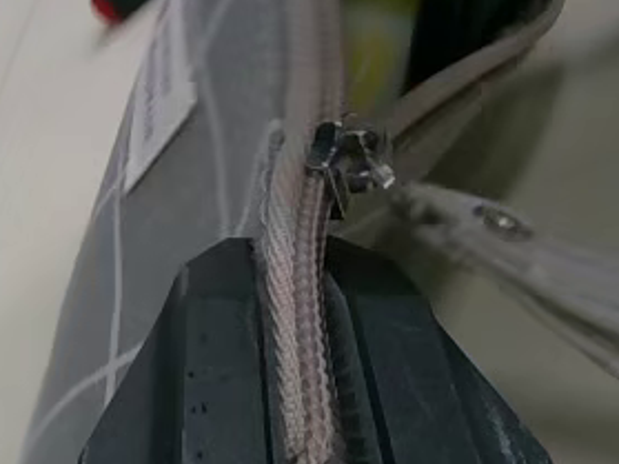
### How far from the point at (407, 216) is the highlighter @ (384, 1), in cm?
About 4.2 cm, straight-line.

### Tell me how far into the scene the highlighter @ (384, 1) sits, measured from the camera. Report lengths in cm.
The camera is 14.3 cm from the highlighter @ (384, 1).

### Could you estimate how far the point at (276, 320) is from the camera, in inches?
Around 2.9 in.

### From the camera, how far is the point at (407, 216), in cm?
12.0 cm, roughly.

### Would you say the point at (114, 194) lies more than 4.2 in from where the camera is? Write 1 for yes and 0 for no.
1

